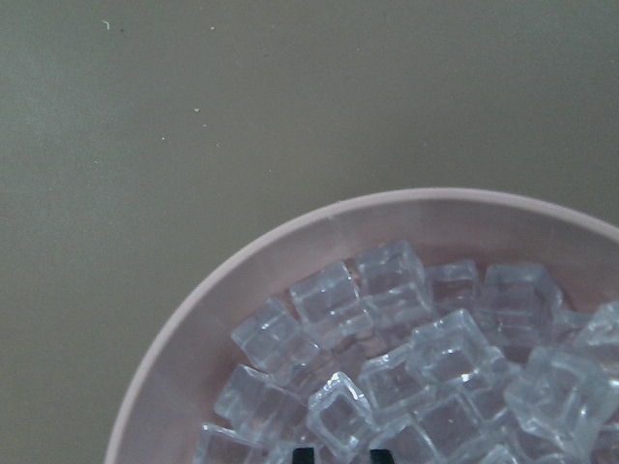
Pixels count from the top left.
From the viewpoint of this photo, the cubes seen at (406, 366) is 165 millimeters away.
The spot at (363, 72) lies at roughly 237 millimeters from the camera.
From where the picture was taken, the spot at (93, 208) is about 255 millimeters away.
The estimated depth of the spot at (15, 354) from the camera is 251 millimeters.
